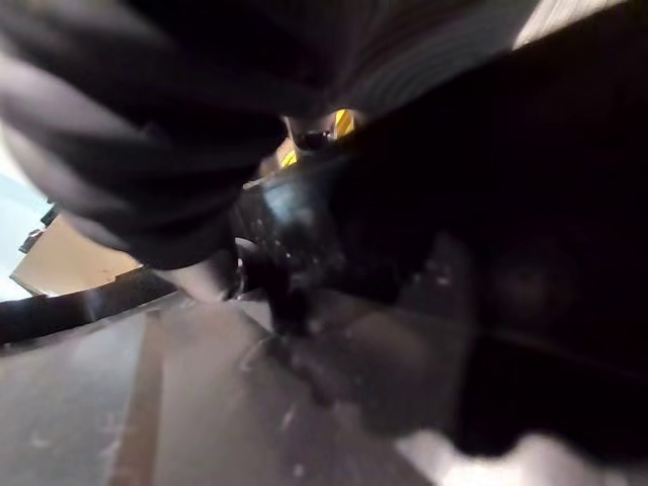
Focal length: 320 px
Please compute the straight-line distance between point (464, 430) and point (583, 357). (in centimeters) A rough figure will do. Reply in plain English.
Looks like 3 cm.

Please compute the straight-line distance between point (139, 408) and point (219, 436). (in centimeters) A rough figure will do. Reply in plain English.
Looks like 2 cm.

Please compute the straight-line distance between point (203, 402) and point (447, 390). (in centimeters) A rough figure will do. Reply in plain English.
Looks like 6 cm.

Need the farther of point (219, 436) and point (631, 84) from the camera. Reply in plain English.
That would be point (219, 436).

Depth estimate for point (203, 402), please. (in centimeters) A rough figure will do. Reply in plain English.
9 cm, roughly.

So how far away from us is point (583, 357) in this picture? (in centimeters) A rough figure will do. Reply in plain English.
Roughly 6 cm from the viewpoint.

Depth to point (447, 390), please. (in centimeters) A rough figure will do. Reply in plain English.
About 7 cm.

